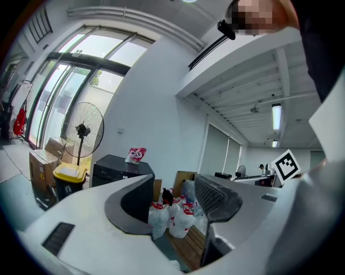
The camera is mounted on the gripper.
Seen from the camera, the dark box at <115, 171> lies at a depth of 59 cm.
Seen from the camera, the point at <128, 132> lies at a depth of 133 cm.
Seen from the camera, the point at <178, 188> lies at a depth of 172 cm.
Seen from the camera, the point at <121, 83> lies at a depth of 124 cm.
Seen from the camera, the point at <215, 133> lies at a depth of 271 cm.
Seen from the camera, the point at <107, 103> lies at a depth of 138 cm.
